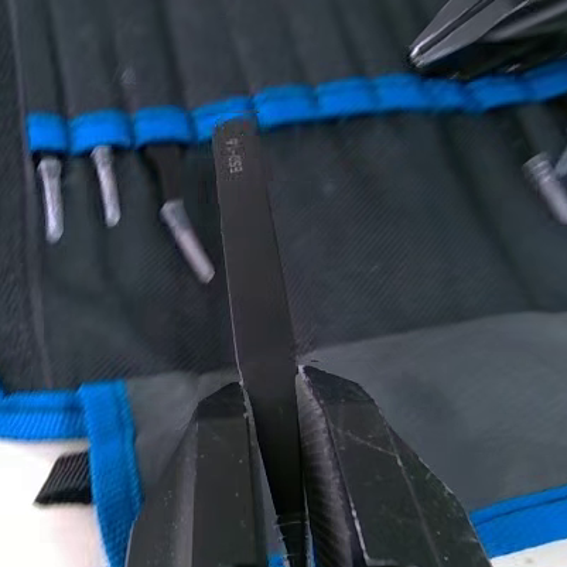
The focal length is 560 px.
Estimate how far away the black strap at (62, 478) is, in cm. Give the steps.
Actual span ≈ 1.0 cm
Edge pixels: (62, 456), (62, 504)
Apparent span = 504 − 456 = 48 px
Depth = focal length × actual span ÷ apparent span = 560 × 1.0 ÷ 48 = 11.7 cm
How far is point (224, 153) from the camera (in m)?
0.13
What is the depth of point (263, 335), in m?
0.10
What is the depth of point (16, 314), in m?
0.14
